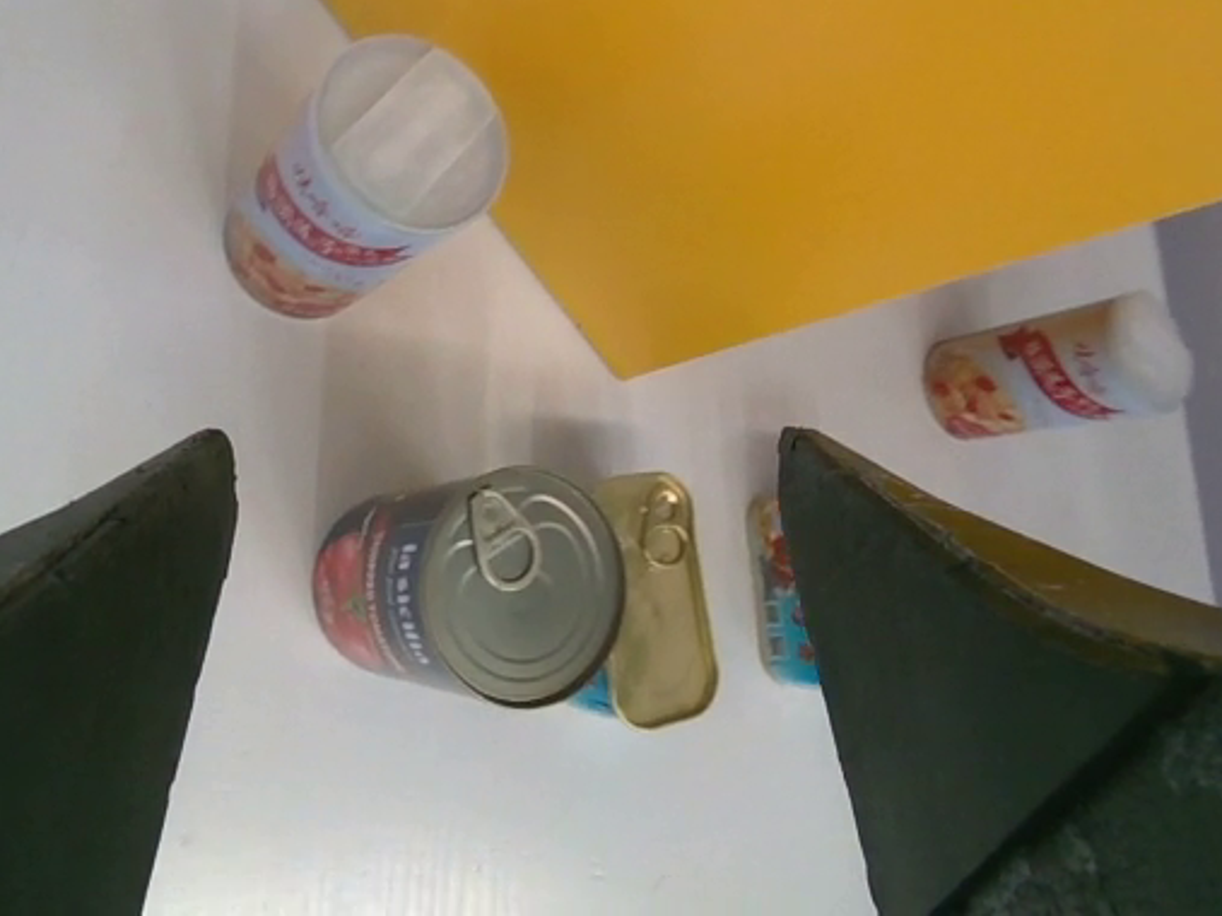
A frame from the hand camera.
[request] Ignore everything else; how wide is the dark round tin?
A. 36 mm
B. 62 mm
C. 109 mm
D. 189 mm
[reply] B
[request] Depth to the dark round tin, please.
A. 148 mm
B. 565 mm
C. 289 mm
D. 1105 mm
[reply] C
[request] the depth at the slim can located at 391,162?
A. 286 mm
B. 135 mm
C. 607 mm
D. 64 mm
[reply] A
